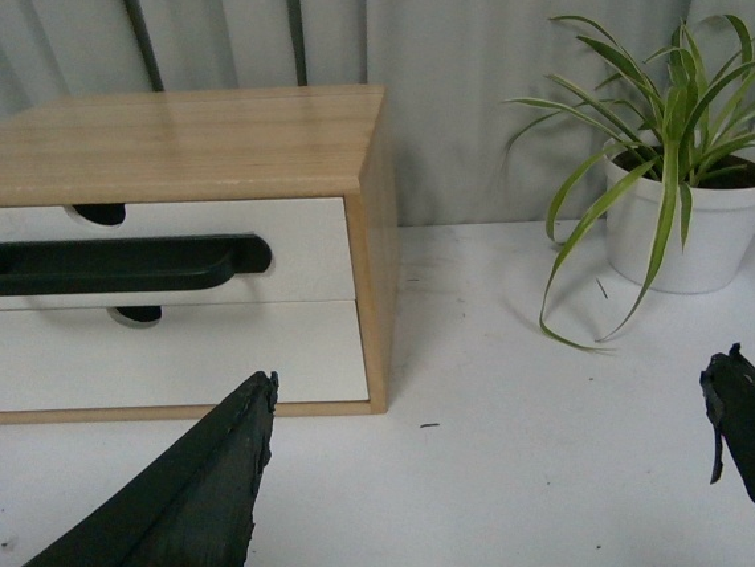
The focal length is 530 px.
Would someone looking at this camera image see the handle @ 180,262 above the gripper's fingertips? Yes.
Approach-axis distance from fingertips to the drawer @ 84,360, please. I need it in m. 0.235m.
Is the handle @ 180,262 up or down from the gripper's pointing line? Down.
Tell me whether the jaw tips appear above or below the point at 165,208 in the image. Below.
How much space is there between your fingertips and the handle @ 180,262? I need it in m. 0.285m.
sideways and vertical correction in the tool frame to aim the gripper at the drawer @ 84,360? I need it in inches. 10.8in to the left, 8.1in down.
